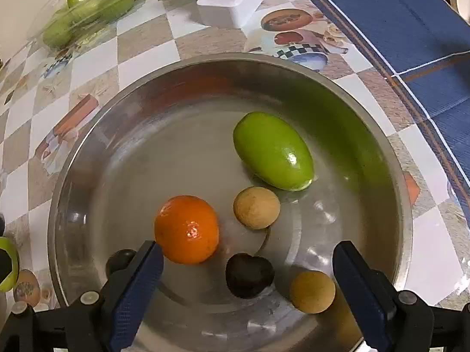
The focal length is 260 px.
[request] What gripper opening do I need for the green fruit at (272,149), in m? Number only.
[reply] 0.034
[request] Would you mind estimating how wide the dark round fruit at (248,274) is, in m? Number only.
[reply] 0.026
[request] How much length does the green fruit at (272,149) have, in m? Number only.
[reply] 0.055
